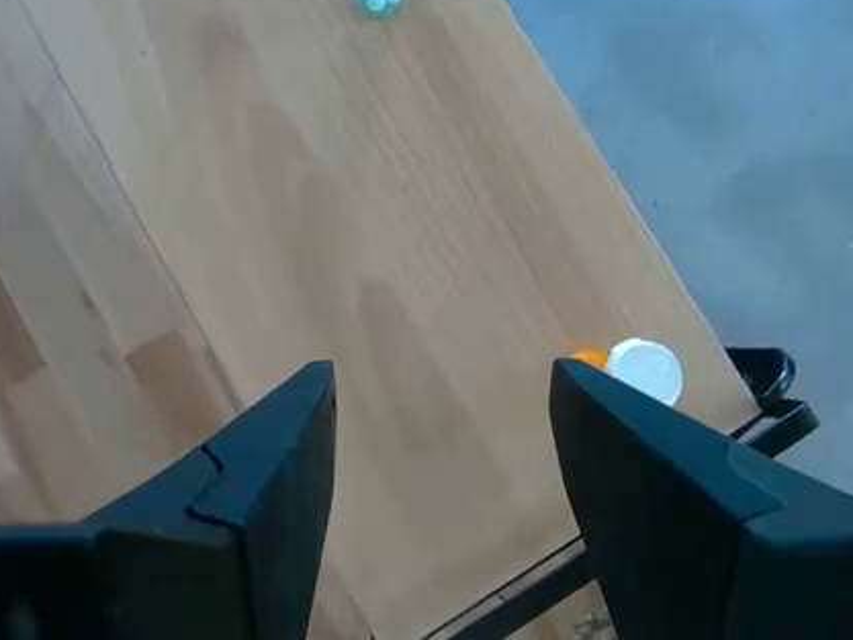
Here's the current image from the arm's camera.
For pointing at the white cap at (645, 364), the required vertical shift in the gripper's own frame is down.
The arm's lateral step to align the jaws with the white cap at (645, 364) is 8.4 cm to the right.
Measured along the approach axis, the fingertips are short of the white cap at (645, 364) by 12.6 cm.
